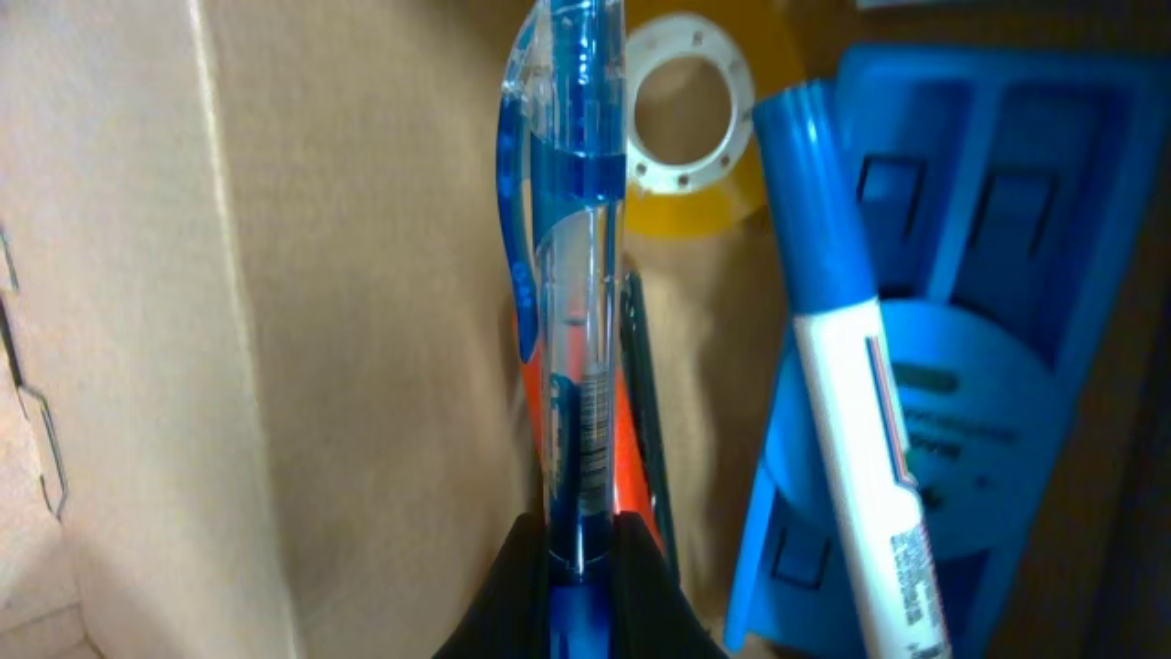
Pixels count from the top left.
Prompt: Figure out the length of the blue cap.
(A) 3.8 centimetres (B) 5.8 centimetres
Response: A

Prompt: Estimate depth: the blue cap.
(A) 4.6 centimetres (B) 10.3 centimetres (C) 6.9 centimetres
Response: B

